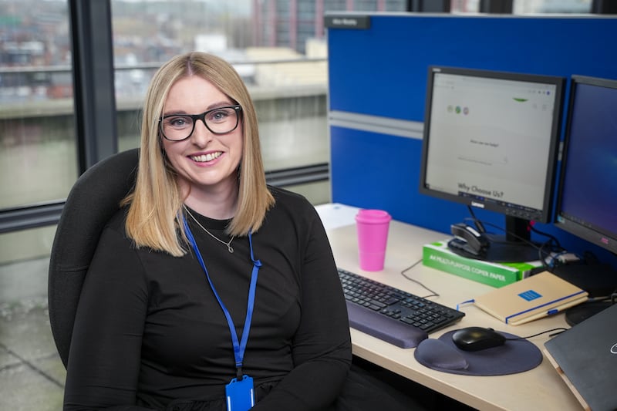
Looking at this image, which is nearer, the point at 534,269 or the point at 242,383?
the point at 242,383

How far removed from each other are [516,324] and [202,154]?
0.75 m

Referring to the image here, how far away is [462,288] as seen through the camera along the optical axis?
1.72 metres

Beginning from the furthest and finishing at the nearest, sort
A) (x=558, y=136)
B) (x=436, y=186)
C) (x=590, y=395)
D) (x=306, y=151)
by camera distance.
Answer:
1. (x=306, y=151)
2. (x=436, y=186)
3. (x=558, y=136)
4. (x=590, y=395)

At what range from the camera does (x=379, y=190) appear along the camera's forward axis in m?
2.37

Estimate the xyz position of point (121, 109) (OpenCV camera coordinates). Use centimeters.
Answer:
(-63, -32, 241)

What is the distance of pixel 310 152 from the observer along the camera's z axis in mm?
3119

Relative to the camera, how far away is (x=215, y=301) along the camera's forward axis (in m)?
1.33

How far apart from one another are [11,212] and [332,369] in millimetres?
1354

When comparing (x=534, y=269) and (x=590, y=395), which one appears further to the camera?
(x=534, y=269)

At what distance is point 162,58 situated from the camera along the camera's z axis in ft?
8.55

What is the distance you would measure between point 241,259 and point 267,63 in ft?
5.46

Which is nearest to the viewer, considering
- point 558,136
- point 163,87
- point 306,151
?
point 163,87

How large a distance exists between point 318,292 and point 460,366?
31 centimetres

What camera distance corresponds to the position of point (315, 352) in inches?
55.8

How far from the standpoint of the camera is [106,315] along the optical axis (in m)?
1.23

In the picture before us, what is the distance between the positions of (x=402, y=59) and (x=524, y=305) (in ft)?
3.21

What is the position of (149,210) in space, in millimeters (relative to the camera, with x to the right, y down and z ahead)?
(-300, 10, 1339)

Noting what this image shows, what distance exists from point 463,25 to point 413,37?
19 centimetres

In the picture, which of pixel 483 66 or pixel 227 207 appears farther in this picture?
pixel 483 66

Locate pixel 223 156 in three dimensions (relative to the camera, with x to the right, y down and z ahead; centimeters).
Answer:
(-17, -10, 141)

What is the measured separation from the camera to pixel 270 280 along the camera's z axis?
140 cm

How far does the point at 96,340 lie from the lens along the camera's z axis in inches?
47.8
